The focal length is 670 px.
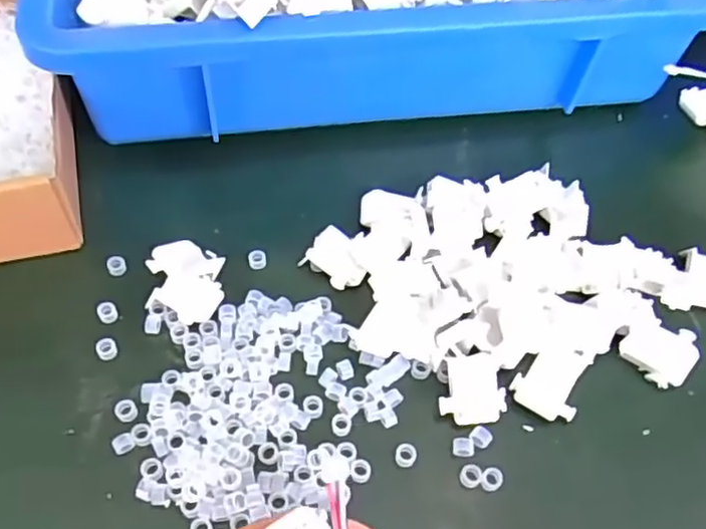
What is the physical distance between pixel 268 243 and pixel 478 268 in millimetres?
109

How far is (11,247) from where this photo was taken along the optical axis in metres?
0.33

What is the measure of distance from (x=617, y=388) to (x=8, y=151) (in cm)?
32.7

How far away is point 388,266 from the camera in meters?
0.34

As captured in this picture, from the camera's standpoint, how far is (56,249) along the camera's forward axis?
0.34m

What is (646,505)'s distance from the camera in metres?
0.28

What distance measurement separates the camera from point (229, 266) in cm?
33.8

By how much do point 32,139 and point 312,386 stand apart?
20.5 cm

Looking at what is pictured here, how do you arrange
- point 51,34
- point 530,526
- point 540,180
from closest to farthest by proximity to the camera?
point 530,526 → point 51,34 → point 540,180

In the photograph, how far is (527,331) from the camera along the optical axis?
320mm

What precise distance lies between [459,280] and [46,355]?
0.664 ft

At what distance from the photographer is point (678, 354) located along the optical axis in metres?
0.32

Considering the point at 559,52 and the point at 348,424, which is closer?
the point at 348,424

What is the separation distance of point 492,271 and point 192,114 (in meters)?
0.18

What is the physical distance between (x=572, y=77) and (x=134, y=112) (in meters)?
0.24

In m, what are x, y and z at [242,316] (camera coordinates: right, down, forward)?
(-0.054, 0.025, 0.320)

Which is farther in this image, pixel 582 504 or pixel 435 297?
pixel 435 297

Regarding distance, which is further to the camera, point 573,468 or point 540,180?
point 540,180

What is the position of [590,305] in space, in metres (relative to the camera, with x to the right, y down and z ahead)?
(0.116, 0.021, 0.332)

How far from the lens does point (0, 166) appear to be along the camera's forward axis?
13.36 inches

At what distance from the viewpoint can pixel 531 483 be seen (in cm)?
28.4

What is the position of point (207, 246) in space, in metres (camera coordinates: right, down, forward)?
(-0.077, -0.009, 0.350)

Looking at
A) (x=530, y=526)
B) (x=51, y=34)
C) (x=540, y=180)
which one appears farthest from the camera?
(x=540, y=180)
